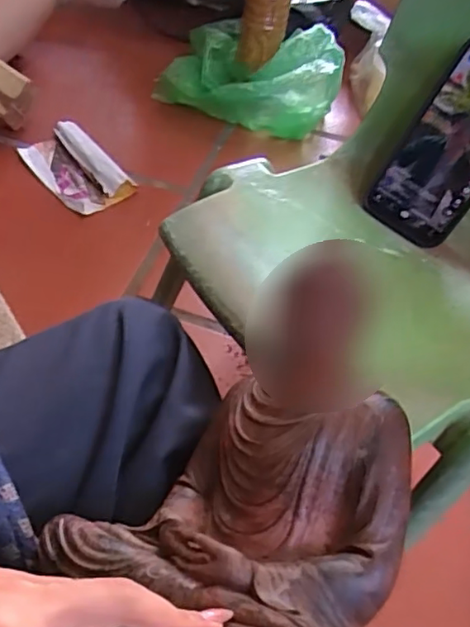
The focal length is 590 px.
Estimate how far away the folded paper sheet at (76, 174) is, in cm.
94.7
